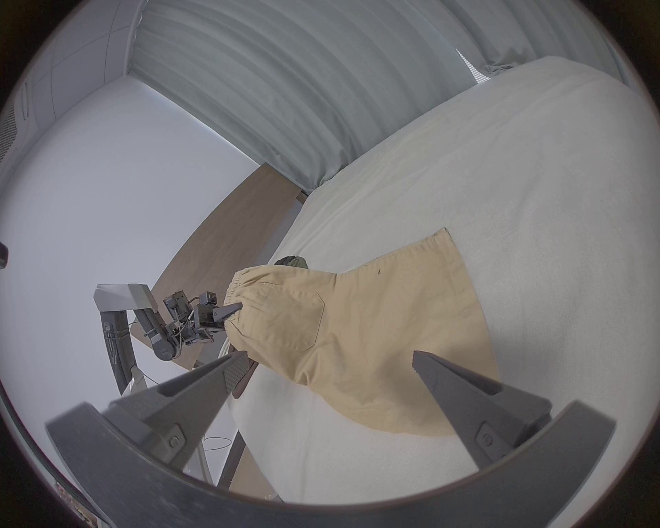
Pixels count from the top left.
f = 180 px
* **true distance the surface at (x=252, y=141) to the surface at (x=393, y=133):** 104.3 centimetres
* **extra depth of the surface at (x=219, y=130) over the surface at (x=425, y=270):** 84.0 centimetres
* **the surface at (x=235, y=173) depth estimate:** 118.9 centimetres
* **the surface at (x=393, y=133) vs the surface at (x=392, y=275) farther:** the surface at (x=393, y=133)
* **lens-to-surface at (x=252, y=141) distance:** 116.0 centimetres
